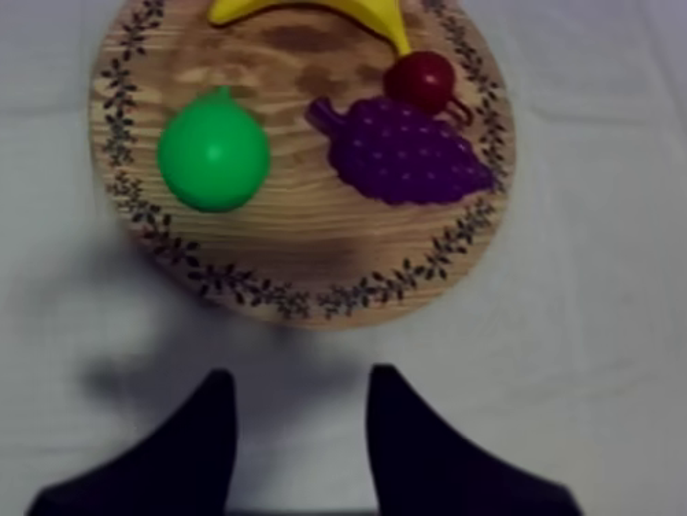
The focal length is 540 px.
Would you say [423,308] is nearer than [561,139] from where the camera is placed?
Yes

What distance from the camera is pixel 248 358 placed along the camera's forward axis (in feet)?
1.05

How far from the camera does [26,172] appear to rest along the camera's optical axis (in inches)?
11.49

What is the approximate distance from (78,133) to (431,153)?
223 millimetres

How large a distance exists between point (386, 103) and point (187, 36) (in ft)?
0.47

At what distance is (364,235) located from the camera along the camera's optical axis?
346 millimetres

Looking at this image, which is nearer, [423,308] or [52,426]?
[52,426]

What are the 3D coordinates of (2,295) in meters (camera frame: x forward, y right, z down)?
(0.281, -0.211, 0.023)

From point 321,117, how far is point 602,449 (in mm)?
348

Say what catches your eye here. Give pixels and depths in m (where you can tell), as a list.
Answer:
- small red fruit (421,78): 0.333 m
- grapes (402,148): 0.312 m
- pear (214,150): 0.271 m
- board (300,233): 0.335 m
- banana (377,13)

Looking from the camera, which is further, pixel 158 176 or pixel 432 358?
pixel 432 358

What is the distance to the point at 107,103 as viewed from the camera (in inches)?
11.95

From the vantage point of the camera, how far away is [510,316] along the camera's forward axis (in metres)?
0.38

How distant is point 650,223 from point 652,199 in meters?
0.02

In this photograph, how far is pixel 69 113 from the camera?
303mm

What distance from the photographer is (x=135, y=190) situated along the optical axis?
303 millimetres

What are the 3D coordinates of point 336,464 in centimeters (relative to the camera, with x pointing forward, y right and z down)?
(32.9, -0.4, 13.4)

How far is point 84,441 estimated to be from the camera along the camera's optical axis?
11.26 inches
